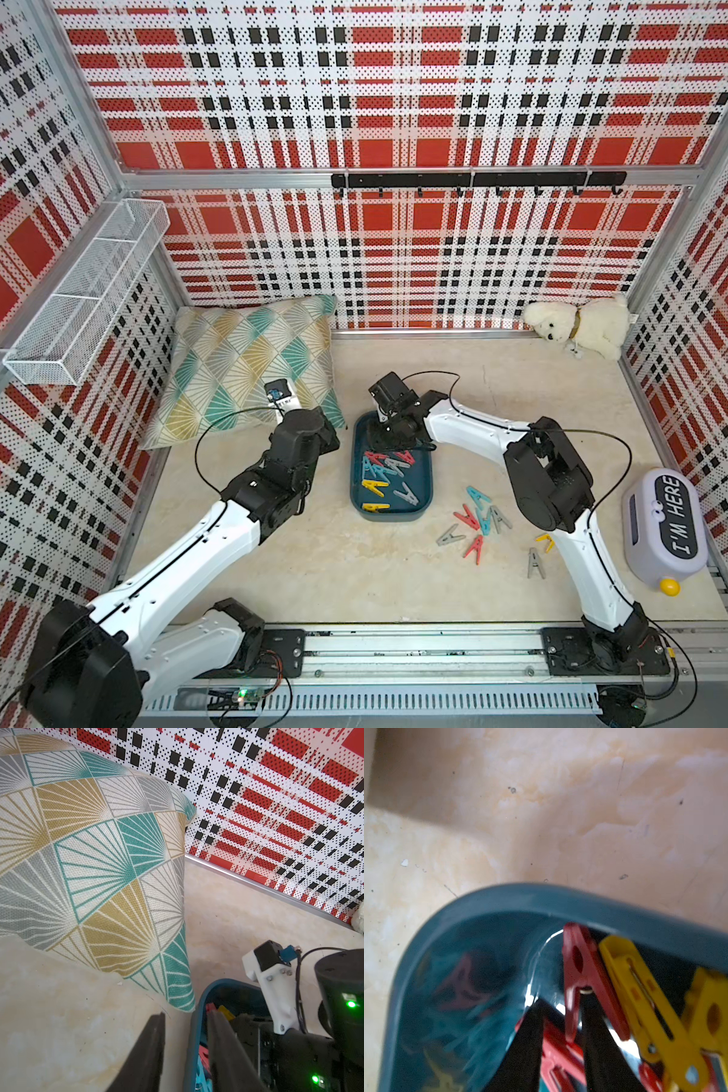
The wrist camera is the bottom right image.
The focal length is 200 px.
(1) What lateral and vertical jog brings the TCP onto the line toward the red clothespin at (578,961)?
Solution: 0.5 centimeters right; 2.3 centimeters up
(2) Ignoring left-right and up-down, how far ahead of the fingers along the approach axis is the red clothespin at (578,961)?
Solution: 1.5 centimeters
